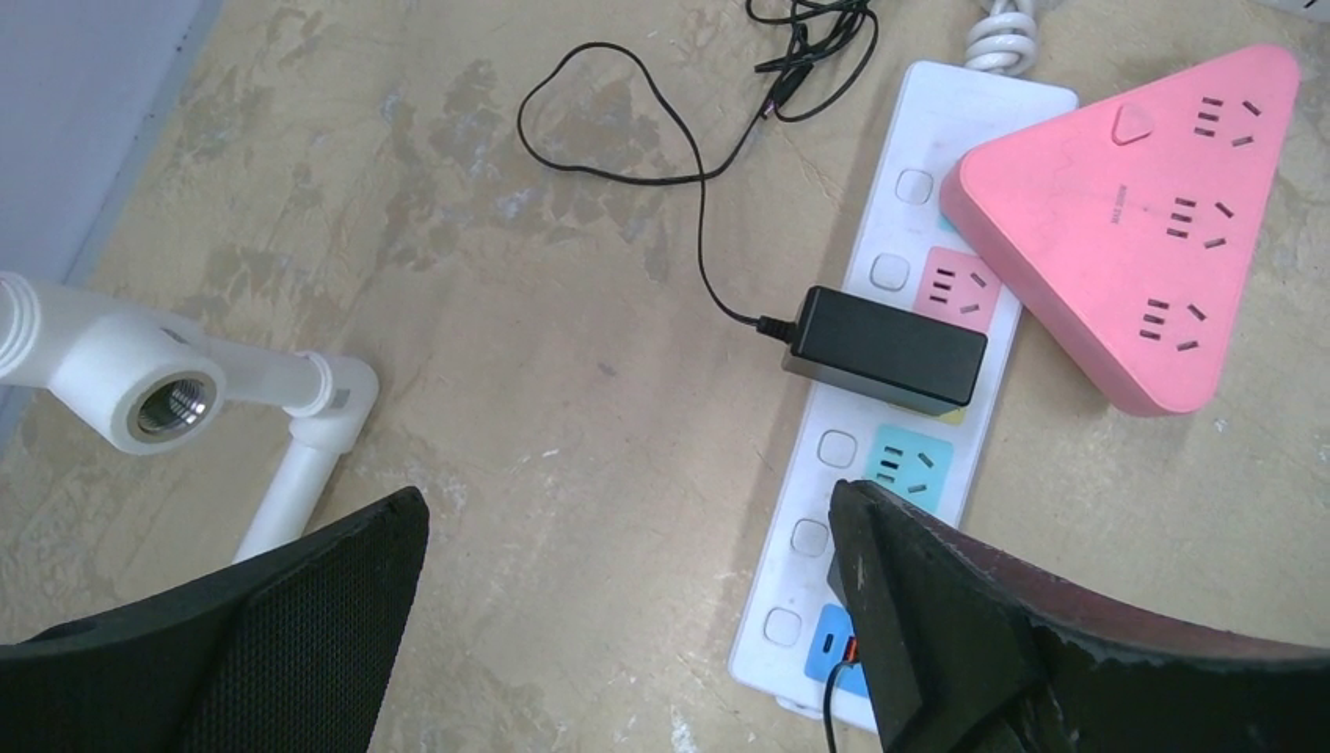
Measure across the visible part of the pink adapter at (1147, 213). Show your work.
Real size ≈ 12.3 cm
Edges: (1106, 101), (1213, 392)
Apparent size = √((1213 - 1106)² + (392 - 101)²) = 310 px
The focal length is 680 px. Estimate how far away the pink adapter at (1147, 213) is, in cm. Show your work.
Distance = focal length × real size / apparent size = 680 × 12.3 / 310 = 27.0 cm
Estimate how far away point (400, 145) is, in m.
0.39
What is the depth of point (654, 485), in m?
0.35
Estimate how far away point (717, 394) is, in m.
0.35
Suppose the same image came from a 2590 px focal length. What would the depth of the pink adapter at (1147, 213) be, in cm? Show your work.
Distance = focal length × real size / apparent size = 2590 × 12.3 / 310 = 102.8 cm
